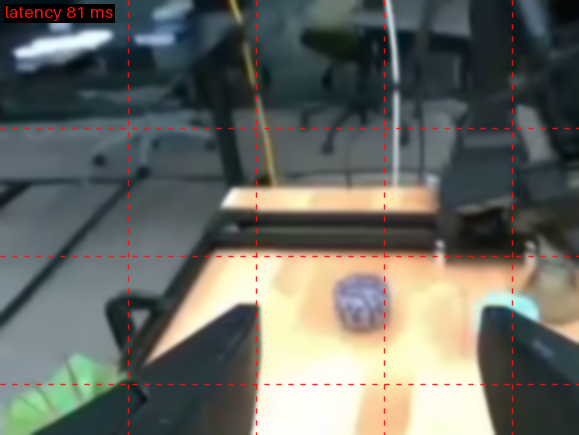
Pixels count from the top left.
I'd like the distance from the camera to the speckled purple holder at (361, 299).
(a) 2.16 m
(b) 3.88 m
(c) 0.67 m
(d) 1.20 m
(c)
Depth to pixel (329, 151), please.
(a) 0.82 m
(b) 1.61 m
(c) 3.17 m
(c)
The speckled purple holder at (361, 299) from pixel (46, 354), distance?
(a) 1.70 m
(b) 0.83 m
(a)
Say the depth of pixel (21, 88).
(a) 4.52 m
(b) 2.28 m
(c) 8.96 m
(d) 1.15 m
(b)
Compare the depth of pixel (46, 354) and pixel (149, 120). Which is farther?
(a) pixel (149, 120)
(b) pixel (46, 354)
(a)
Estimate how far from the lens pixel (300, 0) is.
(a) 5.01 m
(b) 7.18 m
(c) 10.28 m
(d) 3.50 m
(d)
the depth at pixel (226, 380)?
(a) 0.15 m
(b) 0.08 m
(b)
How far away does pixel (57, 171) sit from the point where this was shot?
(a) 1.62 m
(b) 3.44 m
(b)
